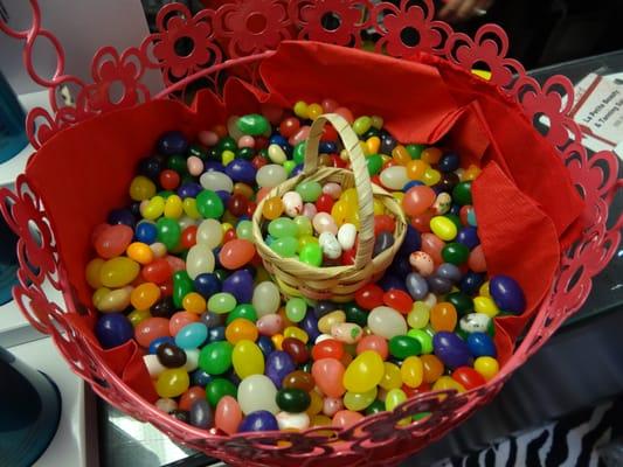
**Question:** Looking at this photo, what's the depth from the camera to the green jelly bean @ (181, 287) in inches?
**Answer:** 14.4 inches

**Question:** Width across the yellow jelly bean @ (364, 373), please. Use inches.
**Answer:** 0.6 inches

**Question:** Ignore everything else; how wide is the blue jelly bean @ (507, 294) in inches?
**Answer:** 0.5 inches

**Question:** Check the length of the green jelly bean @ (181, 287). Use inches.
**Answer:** 0.7 inches

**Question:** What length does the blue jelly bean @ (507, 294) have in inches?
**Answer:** 0.8 inches

